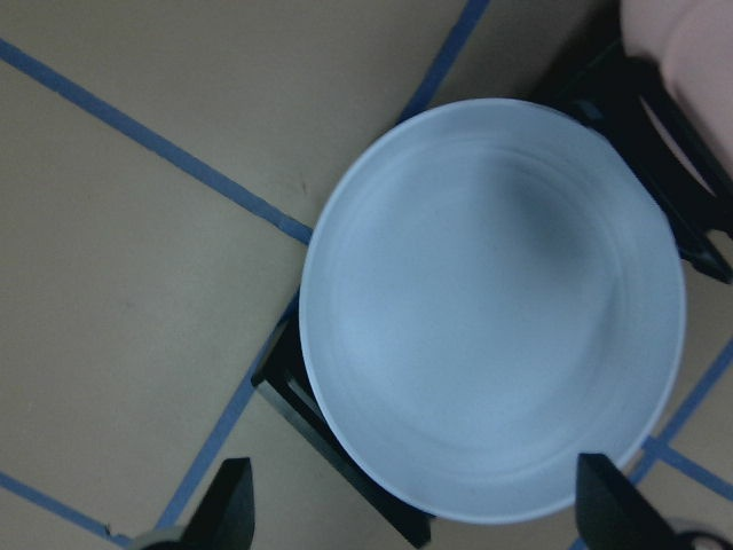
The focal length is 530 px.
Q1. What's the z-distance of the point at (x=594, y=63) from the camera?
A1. Around 251 mm

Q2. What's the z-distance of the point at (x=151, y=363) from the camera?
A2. Around 312 mm

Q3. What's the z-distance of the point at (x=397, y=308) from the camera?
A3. Around 282 mm

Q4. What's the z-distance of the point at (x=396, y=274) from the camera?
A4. Around 279 mm

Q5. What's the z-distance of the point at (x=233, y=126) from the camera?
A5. Around 282 mm

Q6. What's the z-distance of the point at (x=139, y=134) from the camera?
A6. Around 282 mm

